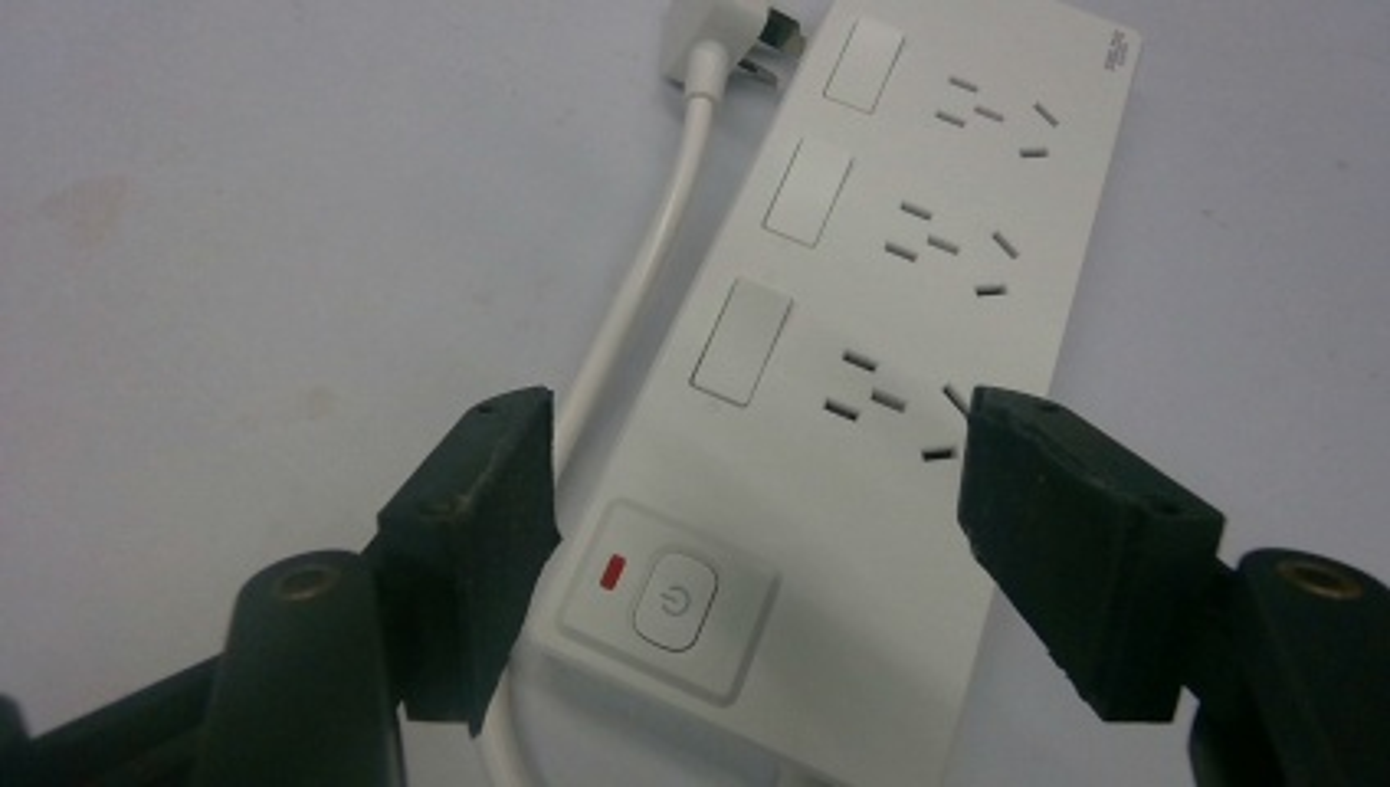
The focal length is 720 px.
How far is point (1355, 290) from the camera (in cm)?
20.6
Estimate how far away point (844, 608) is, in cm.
14.4
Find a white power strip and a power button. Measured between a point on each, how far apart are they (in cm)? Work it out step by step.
White power strip: pixel (765, 591), depth ≈ 14.3 cm
Power button: pixel (676, 598), depth ≈ 14.1 cm
Difference across the image ≈ 1.8 cm
Depth difference = 14.3 − 14.1 = 0.2 cm
Straight-line distance = √(difference across the image² + depth difference²) = √(1.8² + 0.2²) = 1.8 cm
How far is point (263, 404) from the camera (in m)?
0.175
